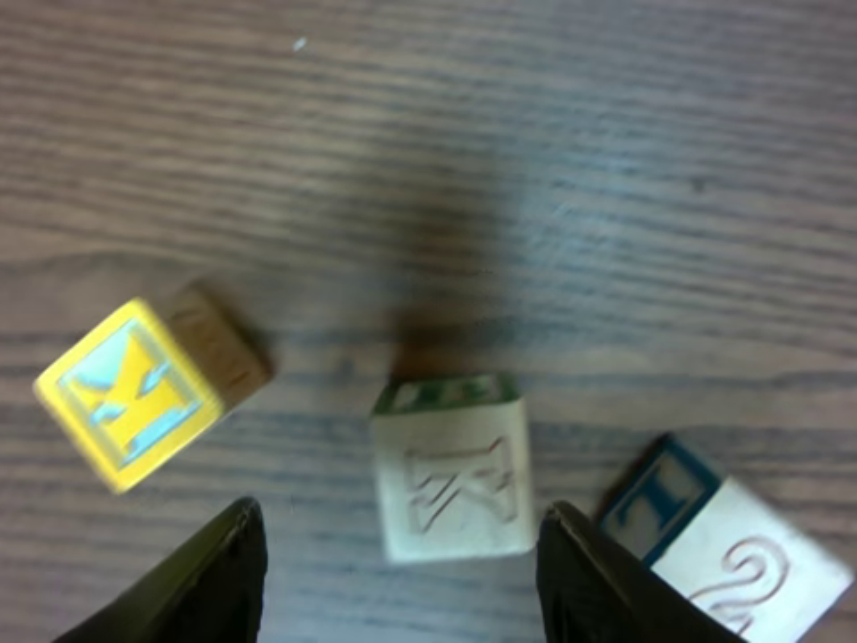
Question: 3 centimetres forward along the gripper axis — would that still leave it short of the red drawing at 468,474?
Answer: No

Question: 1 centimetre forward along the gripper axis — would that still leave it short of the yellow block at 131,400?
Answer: Yes

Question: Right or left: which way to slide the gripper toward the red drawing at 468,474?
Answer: Right

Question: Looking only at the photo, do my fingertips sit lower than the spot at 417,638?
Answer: No

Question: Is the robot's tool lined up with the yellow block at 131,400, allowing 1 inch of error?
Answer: No

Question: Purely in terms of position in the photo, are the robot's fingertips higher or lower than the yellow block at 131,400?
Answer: Lower

